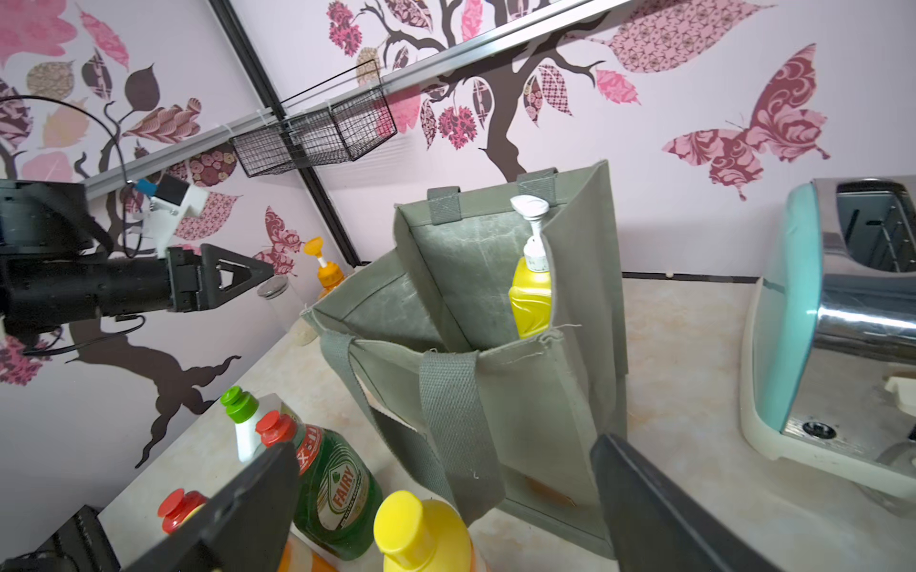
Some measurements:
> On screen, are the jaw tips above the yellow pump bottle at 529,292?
Nope.
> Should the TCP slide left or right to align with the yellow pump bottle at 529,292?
Right for the yellow pump bottle at 529,292.
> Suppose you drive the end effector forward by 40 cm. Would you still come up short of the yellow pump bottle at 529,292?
Nope.
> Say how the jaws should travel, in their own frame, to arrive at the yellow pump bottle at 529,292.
It's 8.2 cm to the right, 7.1 cm down and 22.0 cm forward in the gripper's frame.
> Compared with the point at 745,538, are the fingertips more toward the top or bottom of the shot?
The fingertips are nearer the top of the shot than the point at 745,538.
